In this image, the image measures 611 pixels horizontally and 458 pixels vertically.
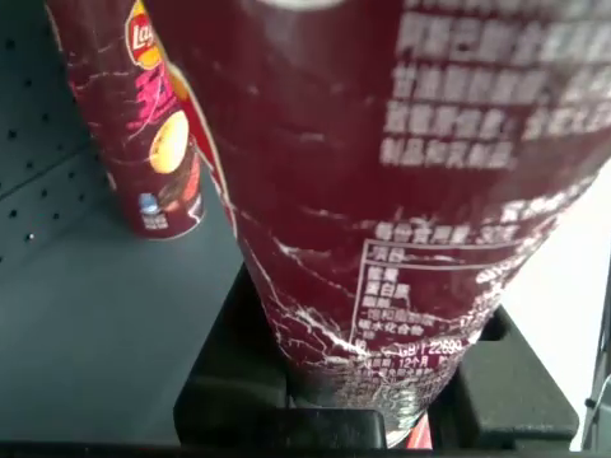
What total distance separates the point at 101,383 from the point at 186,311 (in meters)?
0.067

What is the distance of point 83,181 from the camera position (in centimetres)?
33.0

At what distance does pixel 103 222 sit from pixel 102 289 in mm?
66

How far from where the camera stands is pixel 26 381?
0.260 metres

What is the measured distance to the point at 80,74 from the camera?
0.216 meters

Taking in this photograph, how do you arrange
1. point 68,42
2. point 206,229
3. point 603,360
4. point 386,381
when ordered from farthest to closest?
point 603,360 → point 206,229 → point 68,42 → point 386,381

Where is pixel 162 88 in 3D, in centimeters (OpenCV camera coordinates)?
(-8.1, -8.0, 23.8)

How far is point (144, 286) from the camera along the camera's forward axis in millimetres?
305

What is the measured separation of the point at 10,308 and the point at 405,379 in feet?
1.011

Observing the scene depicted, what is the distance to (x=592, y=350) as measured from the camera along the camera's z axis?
1.665 feet

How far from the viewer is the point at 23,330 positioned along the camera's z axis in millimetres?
279

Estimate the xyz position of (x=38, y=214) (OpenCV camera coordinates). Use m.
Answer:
(-0.193, -0.011, 0.304)

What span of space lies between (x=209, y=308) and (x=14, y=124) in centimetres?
17.0

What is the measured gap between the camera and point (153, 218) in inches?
11.81

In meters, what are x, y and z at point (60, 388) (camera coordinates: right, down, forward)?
(-0.152, 0.099, 0.259)

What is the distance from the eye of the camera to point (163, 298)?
11.75 inches

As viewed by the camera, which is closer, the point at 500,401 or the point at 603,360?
the point at 500,401

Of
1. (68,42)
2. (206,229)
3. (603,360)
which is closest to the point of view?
(68,42)

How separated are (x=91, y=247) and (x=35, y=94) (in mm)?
115

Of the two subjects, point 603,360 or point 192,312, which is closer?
point 192,312

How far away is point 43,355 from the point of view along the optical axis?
0.271 meters

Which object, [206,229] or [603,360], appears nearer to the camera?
[206,229]

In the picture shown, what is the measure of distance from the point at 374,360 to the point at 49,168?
30.9cm
